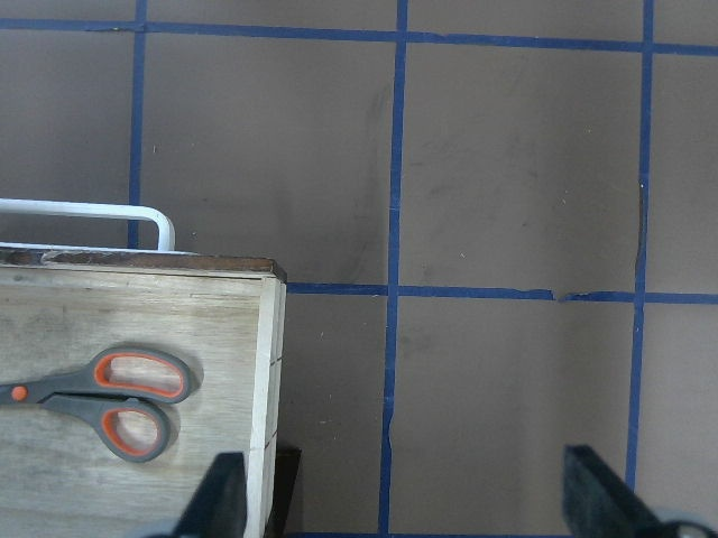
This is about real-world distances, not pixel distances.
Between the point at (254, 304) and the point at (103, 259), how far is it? Roughly 10.3 cm
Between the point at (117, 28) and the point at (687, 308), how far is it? Roughly 60.5 cm
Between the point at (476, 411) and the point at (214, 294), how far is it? Roughly 28.0 cm
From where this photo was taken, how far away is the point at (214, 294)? Roughly 36.6 cm
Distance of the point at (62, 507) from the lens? Roughly 36.5 cm
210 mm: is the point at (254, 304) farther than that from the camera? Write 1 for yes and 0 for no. 1
